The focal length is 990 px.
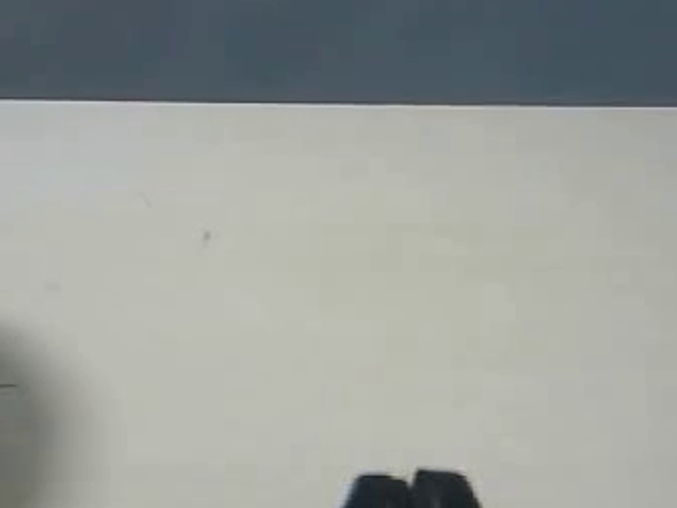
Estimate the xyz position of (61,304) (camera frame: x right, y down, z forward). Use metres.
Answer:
(-0.129, 0.024, 0.478)

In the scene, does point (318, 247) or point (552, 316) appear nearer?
point (552, 316)

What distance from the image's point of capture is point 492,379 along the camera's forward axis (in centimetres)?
42.5

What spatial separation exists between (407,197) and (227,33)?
0.41 metres

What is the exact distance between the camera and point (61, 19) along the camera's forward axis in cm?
89.7

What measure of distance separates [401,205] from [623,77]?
1.633 feet

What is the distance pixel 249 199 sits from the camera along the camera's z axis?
1.850ft

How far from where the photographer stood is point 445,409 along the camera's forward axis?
409 mm

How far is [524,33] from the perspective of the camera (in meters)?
0.93

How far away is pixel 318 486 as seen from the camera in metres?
0.37

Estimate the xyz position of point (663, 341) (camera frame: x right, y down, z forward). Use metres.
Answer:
(0.149, 0.040, 0.446)

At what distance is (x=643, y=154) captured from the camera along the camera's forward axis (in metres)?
0.61

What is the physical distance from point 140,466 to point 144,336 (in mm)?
84

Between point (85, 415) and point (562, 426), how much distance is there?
0.19 m

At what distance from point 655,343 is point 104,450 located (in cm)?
24.3

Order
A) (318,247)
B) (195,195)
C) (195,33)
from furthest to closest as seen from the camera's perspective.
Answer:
1. (195,33)
2. (195,195)
3. (318,247)

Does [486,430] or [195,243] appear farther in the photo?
[195,243]

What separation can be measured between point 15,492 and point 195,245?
0.583 feet

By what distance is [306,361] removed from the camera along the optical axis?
0.44m

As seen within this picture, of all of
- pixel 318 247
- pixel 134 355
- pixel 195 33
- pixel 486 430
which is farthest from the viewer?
pixel 195 33

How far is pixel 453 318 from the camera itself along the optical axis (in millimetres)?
463

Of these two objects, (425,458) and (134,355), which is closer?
(425,458)

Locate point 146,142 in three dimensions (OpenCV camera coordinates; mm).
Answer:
(-117, -68, 624)
